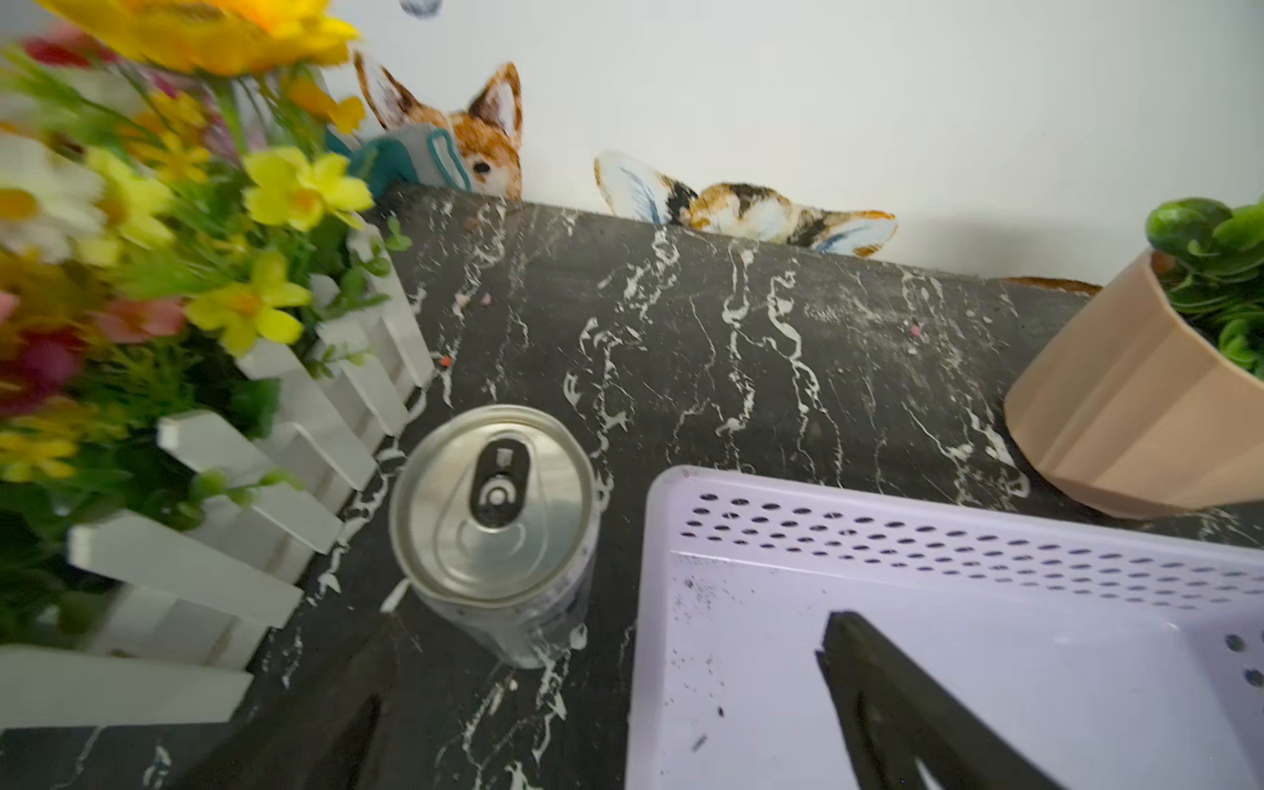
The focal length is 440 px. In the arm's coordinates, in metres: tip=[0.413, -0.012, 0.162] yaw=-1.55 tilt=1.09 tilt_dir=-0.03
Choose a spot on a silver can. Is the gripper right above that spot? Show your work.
Silver can: pixel (494, 505)
Spot straight below the gripper: (587, 686)
Offset right in the picture ≈ -0.032 m
Offset up in the picture ≈ 0.031 m
Picture right, in the arm's axes = (cos(yaw), sin(yaw)) = (cos(-1.55), sin(-1.55)) = (0.021, -1.000)
Picture up, in the arm's axes = (-sin(yaw), cos(yaw)) = (1.000, 0.021)
Move = offset right * picture right + offset up * picture up = -0.032 * (0.021, -1.000) + 0.031 * (1.000, 0.021) = (0.030, 0.033) m
Goal = tip + move = (0.413, -0.012) + (0.030, 0.033) = (0.443, 0.021) m
Length of the move = sqrt(0.030^2 + 0.033^2) = 0.045 m
Lined up (within 0.02 m)? 0.045 >= 0.02, so no
